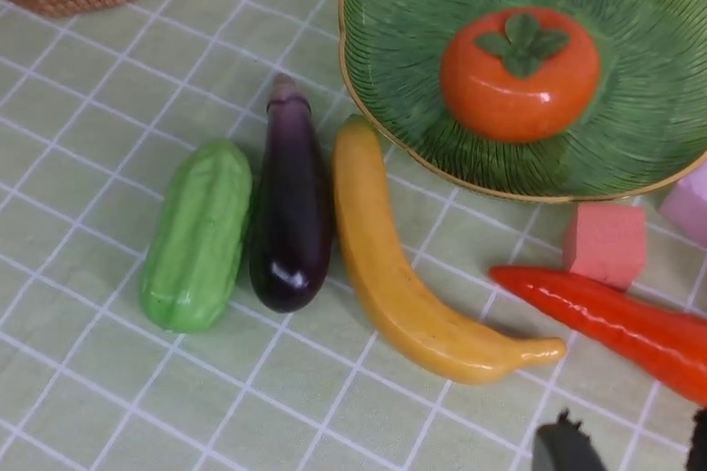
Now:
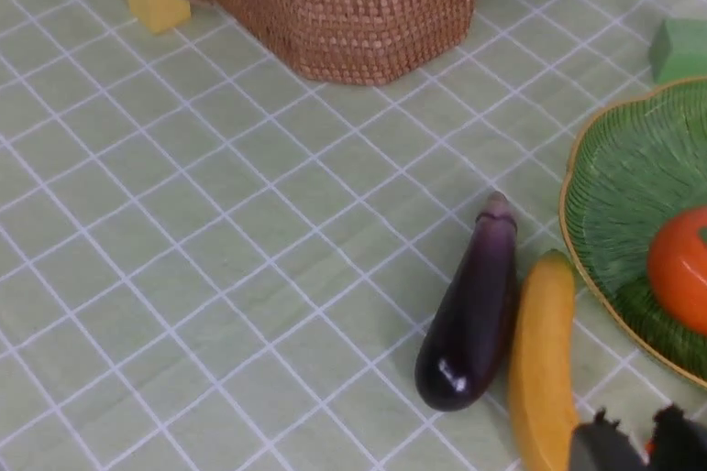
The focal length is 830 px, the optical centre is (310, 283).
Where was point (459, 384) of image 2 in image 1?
[297, 280]
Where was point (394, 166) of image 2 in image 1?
[174, 81]
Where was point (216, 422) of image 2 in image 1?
[72, 405]
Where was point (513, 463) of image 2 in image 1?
[371, 336]
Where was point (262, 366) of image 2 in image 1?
[101, 332]
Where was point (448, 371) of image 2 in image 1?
[283, 271]
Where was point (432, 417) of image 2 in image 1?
[284, 321]
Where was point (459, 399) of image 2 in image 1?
[303, 295]
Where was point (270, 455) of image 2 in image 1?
[136, 418]
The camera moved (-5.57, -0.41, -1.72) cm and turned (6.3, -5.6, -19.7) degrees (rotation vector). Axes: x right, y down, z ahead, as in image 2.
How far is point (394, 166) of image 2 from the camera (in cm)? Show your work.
Same point in image 1: (174, 81)
Lens distortion: small
With the camera's turn undone = (174, 81) rotated by (-6.3, 5.6, 19.7) degrees = (315, 156)
Shift in x = 315 − 394 = -79 px
Pixels from centre = 315 − 310 = 5 px
Depth = (focal length × move right − pixels from centre × move ahead) ÷ shift = (830 × (-5.57) − 5 × (-1.72)) ÷ (-79) = (-4623.1 − (-8.6)) ÷ (-79) = -4614.5 ÷ (-79) = 58.4 cm
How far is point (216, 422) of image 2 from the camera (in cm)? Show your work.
Same point in image 1: (72, 405)
Lens distortion: small
With the camera's turn undone = (72, 405) rotated by (-6.3, 5.6, 19.7) degrees = (111, 420)
Shift in x = 111 − 216 = -105 px
Pixels from centre = 111 − 310 = -199 px
Depth = (focal length × move right − pixels from centre × move ahead) ÷ shift = (830 × (-5.57) − (-199) × (-1.72)) ÷ (-105) = (-4623.1 − 342.28) ÷ (-105) = -4965.38 ÷ (-105) = 47.3 cm
